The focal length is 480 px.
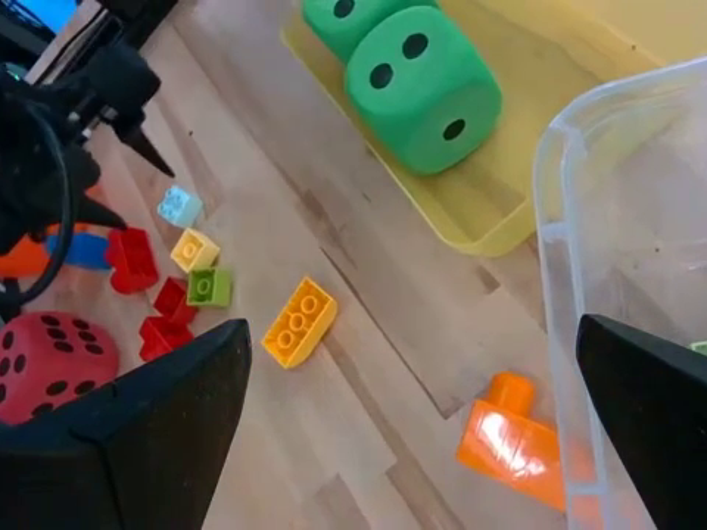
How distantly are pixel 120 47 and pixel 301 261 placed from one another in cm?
20.9

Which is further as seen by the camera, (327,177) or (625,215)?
(327,177)

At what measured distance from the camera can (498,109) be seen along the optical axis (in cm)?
31.5

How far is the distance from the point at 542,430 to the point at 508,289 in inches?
3.65

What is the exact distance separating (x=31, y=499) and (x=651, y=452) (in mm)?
91

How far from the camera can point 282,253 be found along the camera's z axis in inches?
16.29

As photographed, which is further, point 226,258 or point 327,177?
point 226,258

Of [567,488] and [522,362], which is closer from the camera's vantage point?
[567,488]

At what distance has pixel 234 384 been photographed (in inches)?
3.82

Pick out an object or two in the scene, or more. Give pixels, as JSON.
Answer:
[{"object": "clear bin", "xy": [678, 192]}]

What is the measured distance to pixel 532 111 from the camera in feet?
1.09

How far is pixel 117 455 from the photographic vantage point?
61 millimetres

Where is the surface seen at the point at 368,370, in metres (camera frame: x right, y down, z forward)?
(0.012, 0.076, 0.350)

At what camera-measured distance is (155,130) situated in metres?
0.54

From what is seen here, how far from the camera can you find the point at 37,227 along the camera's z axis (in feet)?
1.23

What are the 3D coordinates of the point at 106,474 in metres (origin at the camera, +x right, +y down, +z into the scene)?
(-0.030, 0.025, 0.059)

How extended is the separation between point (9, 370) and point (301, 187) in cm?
29.9

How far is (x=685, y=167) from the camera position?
27.5 centimetres
